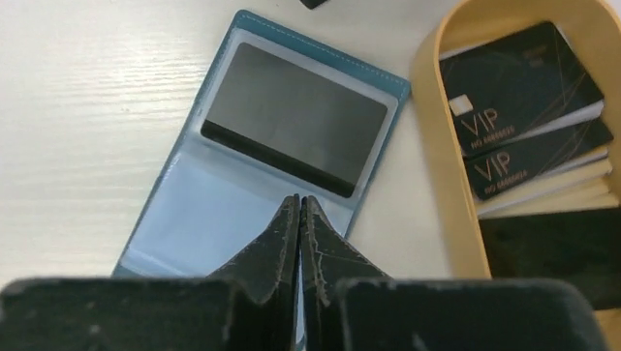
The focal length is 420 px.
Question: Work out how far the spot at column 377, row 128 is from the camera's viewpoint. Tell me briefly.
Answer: Approximately 222 mm.

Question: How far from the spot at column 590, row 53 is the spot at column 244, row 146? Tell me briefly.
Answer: Estimated: 189 mm.

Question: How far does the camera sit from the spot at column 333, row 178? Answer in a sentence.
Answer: The camera is 218 mm from the spot at column 333, row 178.

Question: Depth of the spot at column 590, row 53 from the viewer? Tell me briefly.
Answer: About 220 mm.

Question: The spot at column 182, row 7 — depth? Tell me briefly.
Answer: Roughly 224 mm.

